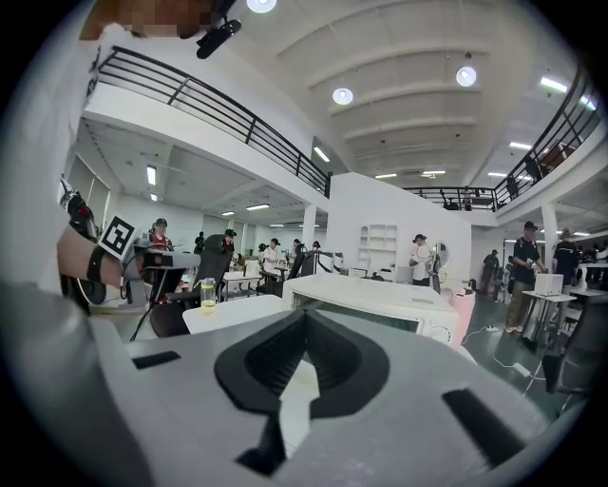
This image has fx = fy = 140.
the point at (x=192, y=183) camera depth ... 3.184 m
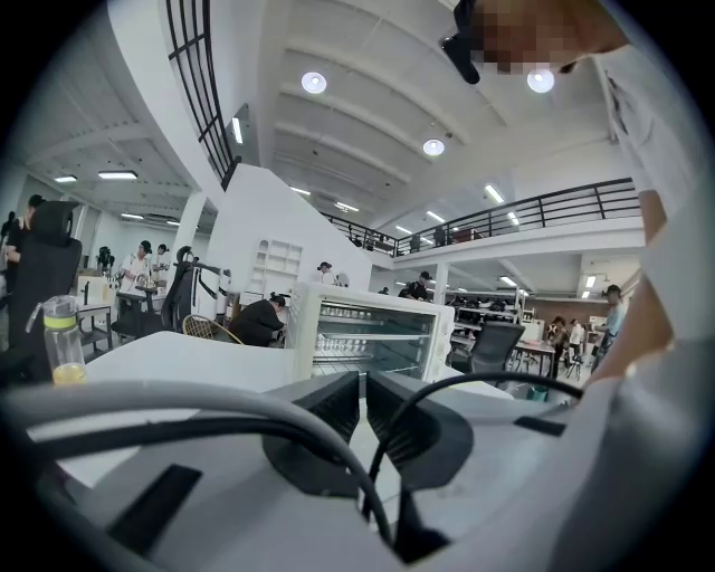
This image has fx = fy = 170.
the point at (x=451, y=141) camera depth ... 3.859 m
